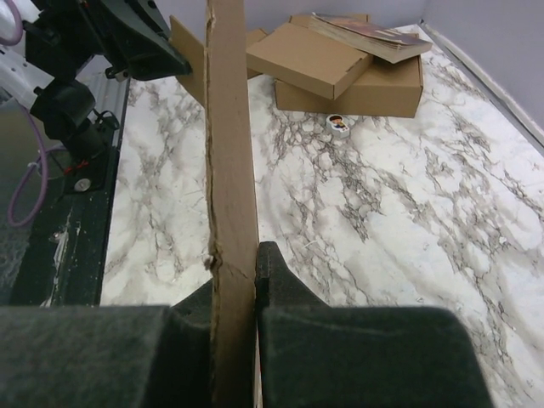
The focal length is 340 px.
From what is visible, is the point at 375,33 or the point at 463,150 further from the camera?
the point at 375,33

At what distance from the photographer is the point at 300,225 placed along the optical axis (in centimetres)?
49.8

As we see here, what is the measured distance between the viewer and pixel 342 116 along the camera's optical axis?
632 millimetres

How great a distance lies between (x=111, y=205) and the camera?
1.852 feet

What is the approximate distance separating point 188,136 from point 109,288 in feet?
1.029

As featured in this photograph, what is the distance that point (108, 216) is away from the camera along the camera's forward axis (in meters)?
0.549

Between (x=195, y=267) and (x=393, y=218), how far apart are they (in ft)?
0.973

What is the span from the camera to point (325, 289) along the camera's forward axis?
43.7 cm

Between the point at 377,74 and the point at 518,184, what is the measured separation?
291mm

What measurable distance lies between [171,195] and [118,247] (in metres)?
0.117

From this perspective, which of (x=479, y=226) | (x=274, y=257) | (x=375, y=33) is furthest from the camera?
(x=375, y=33)

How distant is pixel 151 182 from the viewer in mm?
582

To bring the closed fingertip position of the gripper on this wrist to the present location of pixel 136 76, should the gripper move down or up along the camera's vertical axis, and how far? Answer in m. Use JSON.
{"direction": "up", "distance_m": 0.163}

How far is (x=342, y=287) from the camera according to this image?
435 millimetres

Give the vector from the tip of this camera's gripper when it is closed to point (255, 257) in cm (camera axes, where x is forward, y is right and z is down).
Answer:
(-3.2, 0.0, 0.0)

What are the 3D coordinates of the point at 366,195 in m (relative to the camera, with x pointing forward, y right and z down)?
(0.519, 0.144, -0.016)

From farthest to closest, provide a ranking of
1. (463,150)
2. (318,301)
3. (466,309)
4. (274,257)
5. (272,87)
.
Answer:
1. (272,87)
2. (463,150)
3. (466,309)
4. (274,257)
5. (318,301)

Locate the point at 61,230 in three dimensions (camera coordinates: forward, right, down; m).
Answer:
(0.535, -0.342, 0.041)

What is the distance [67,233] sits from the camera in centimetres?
53.2

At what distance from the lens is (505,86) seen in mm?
631

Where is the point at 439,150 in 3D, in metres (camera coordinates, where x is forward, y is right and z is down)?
(0.558, 0.279, -0.092)

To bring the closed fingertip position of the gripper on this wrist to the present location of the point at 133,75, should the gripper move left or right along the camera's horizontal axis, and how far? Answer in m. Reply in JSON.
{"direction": "left", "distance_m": 0.151}

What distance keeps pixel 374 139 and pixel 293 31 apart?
27.0cm

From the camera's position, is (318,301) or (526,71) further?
(526,71)

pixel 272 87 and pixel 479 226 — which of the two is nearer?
pixel 479 226

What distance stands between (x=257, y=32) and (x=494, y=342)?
715 millimetres

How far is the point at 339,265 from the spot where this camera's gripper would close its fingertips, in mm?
326
